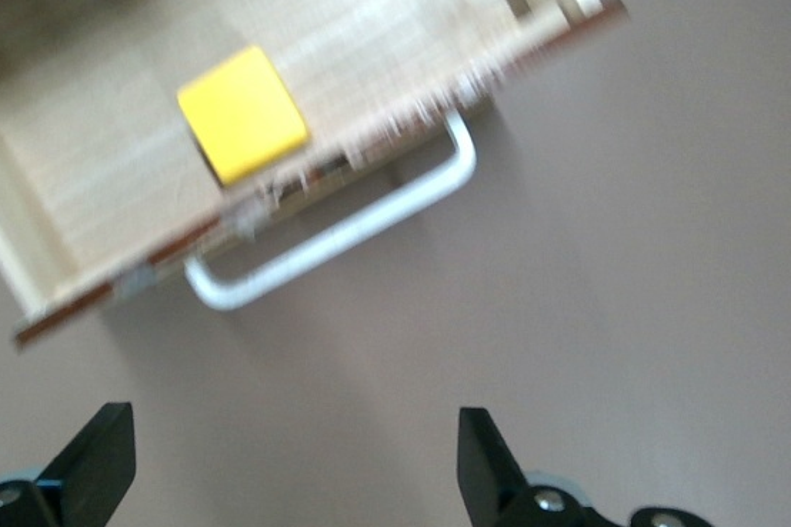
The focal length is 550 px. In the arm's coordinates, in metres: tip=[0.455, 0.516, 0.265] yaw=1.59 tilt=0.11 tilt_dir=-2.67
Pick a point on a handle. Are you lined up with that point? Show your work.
Handle: pixel (349, 239)
Going straight down, the gripper lands at: (338, 289)
Gap right in the picture: about 0.012 m
Gap up in the picture: about 0.048 m
Picture right, in the arm's axes = (cos(yaw), sin(yaw)) = (cos(1.59), sin(1.59)) = (-0.019, 1.000)
Picture up, in the arm's axes = (-sin(yaw), cos(yaw)) = (-1.000, -0.019)
Move = gap right * picture right + gap up * picture up = 0.012 * (-0.019, 1.000) + 0.048 * (-1.000, -0.019) = (-0.048, 0.011) m
Target = tip + move = (0.455, 0.516) + (-0.048, 0.011) = (0.407, 0.527) m
Distance to move = sqrt((-0.048)^2 + 0.011^2) = 0.049 m
Lined up (within 0.02 m)? 0.049 >= 0.02, so no
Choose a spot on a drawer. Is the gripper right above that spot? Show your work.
Drawer: pixel (90, 117)
Going straight down, the gripper lands at: (338, 289)
Gap right in the picture: about -0.138 m
Gap up in the picture: about 0.118 m
Picture right, in the arm's axes = (cos(yaw), sin(yaw)) = (cos(1.59), sin(1.59)) = (-0.019, 1.000)
Picture up, in the arm's axes = (-sin(yaw), cos(yaw)) = (-1.000, -0.019)
Move = gap right * picture right + gap up * picture up = -0.138 * (-0.019, 1.000) + 0.118 * (-1.000, -0.019) = (-0.115, -0.140) m
Target = tip + move = (0.455, 0.516) + (-0.115, -0.140) = (0.340, 0.376) m
Distance to move = sqrt((-0.115)^2 + (-0.140)^2) = 0.181 m
Lined up (within 0.02 m)? 0.181 >= 0.02, so no
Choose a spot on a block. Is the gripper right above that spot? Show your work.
Block: pixel (243, 112)
Going straight down, the gripper lands at: (338, 289)
Gap right in the picture: about -0.040 m
Gap up in the picture: about 0.112 m
Picture right, in the arm's axes = (cos(yaw), sin(yaw)) = (cos(1.59), sin(1.59)) = (-0.019, 1.000)
Picture up, in the arm's axes = (-sin(yaw), cos(yaw)) = (-1.000, -0.019)
Move = gap right * picture right + gap up * picture up = -0.040 * (-0.019, 1.000) + 0.112 * (-1.000, -0.019) = (-0.111, -0.042) m
Target = tip + move = (0.455, 0.516) + (-0.111, -0.042) = (0.344, 0.474) m
Distance to move = sqrt((-0.111)^2 + (-0.042)^2) = 0.119 m
Lined up (within 0.02 m)? 0.119 >= 0.02, so no
